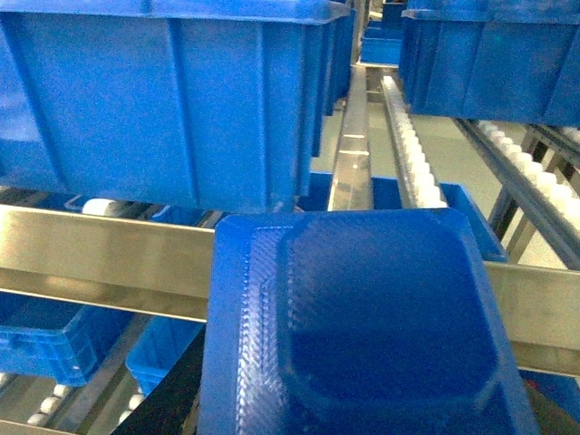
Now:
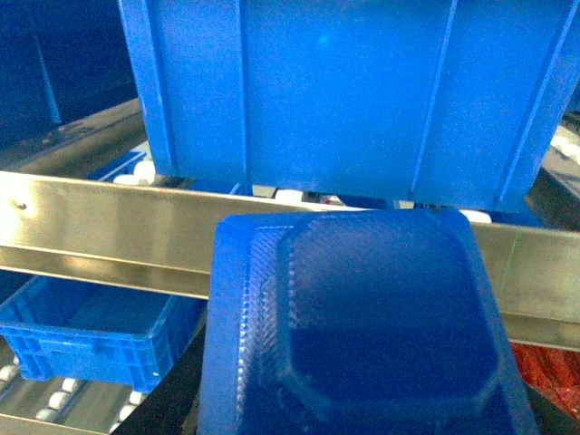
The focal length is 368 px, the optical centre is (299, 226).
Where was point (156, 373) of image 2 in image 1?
[76, 367]
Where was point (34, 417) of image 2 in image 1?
out of view
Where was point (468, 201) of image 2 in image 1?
[246, 208]
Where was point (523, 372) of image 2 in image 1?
hidden
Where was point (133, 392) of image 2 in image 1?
[57, 385]
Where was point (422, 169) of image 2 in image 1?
[200, 181]
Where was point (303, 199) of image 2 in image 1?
[113, 209]
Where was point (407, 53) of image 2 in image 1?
[152, 80]
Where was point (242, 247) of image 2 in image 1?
moved
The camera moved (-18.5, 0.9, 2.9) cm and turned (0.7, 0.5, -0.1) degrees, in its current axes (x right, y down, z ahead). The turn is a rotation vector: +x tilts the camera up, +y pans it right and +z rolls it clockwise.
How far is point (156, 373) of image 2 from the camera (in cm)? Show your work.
Same point in image 1: (76, 367)
Lens distortion: small
Without the rotation = (76, 367) rotated by (-0.7, -0.5, 0.1) degrees = (70, 373)
Parallax in x = 70 − 156 = -86 px
Pixels from centre = 70 − 299 = -229 px
Depth = (focal length × move right − pixels from centre × move ahead) ÷ parallax = (368 × (-18.5) − (-229) × 2.9) ÷ (-86) = (-6808 − (-664.1)) ÷ (-86) = -6143.9 ÷ (-86) = 71.4 cm
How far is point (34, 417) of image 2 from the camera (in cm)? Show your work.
Same point in image 1: out of view, so can't triangulate
Depth by eye ≈ 70.3 cm
